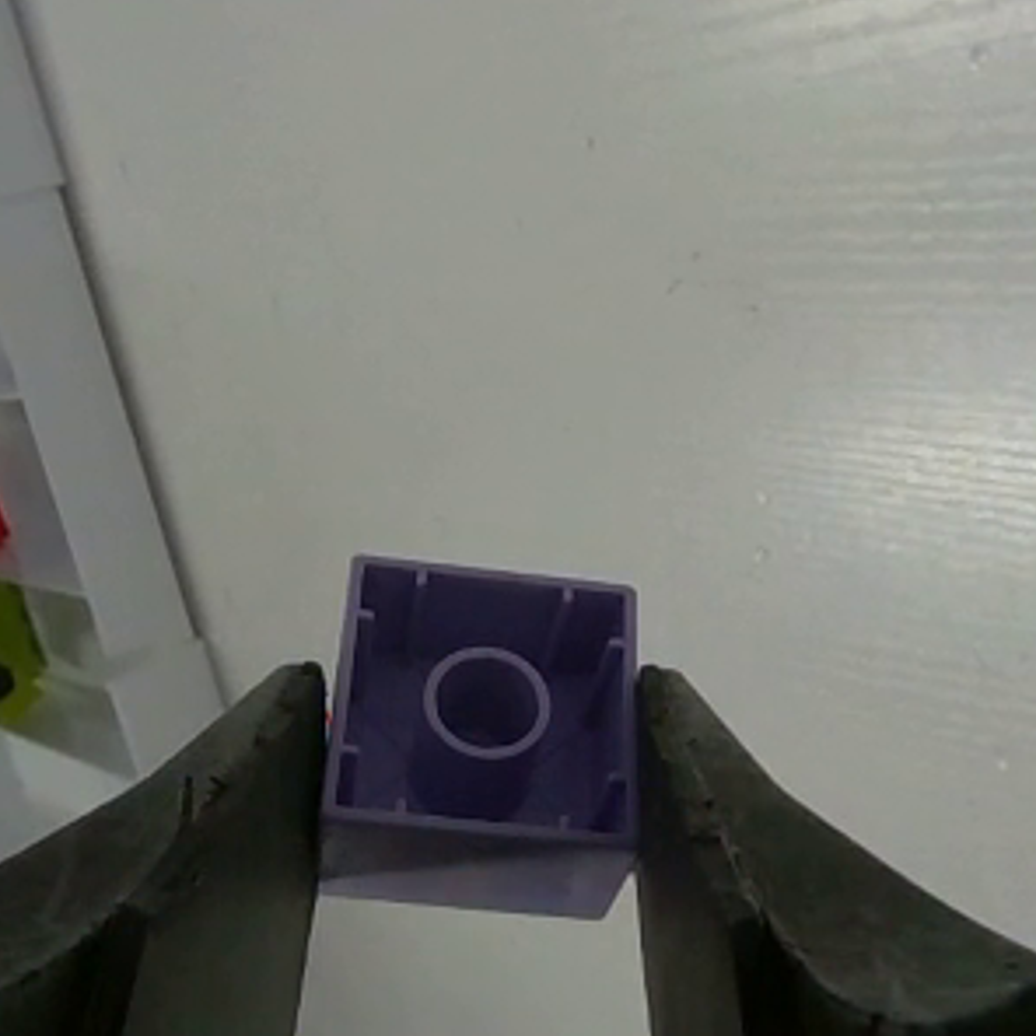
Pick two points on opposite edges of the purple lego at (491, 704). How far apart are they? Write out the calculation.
Actual size ≈ 3.5 cm
Edges: (470, 904), (505, 574)
Size in the image = √((505 - 470)² + (904 - 574)²) = 332 px
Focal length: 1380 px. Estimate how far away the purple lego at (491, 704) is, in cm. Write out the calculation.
Distance from the camera = focal length · actual size / size in the image = 1380 · 3.5 / 332 = 14.5 cm
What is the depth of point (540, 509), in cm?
38.0
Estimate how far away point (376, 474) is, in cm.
42.8
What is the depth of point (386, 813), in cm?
13.5
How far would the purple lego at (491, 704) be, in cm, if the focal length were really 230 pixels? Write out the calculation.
Distance from the camera = focal length · actual size / size in the image = 230 · 3.5 / 332 = 2.4 cm
